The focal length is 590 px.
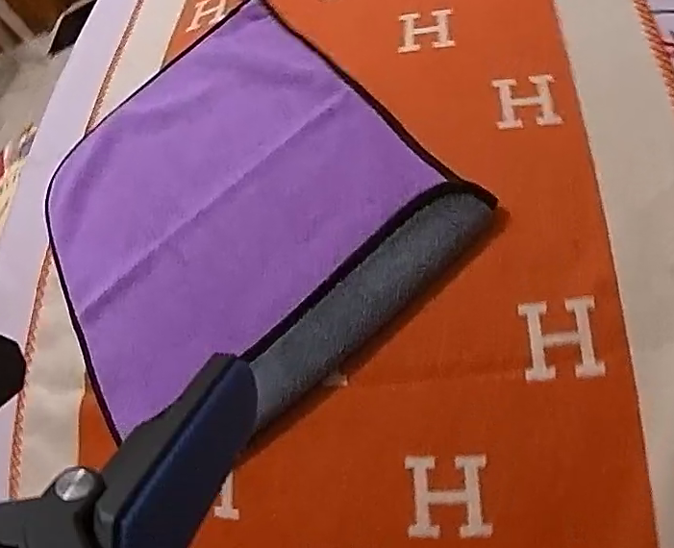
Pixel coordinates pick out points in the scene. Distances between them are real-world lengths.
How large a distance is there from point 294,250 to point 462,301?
118mm

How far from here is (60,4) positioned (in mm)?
2226

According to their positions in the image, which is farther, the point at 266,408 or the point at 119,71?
the point at 119,71

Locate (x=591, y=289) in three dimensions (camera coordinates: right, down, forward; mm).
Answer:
(145, 11, 316)

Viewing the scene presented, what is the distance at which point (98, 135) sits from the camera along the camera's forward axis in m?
0.521

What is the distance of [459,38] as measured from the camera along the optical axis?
430 mm

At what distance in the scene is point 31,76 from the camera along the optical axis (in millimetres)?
2122

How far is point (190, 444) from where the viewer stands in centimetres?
9.8

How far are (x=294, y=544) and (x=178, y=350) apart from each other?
0.488ft

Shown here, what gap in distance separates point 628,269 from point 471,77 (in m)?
0.189

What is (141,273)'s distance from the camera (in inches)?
16.99

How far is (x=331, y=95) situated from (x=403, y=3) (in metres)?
0.116

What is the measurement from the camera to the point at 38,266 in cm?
48.9

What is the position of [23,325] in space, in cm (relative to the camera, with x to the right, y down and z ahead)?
(-28.1, 5.3, 46.8)

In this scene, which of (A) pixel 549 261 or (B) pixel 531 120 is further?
(B) pixel 531 120

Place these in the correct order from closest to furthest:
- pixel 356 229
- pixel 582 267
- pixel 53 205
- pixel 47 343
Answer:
1. pixel 582 267
2. pixel 356 229
3. pixel 47 343
4. pixel 53 205

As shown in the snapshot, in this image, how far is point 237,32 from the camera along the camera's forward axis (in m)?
0.515

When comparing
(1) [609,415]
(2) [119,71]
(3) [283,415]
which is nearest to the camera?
(1) [609,415]

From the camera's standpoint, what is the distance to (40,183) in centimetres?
53.9

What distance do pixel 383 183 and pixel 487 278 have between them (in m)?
0.099

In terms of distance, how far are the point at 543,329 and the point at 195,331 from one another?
0.741 feet

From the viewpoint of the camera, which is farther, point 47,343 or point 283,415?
point 47,343

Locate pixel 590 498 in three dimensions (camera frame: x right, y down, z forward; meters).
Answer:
(0.124, 0.122, 0.272)
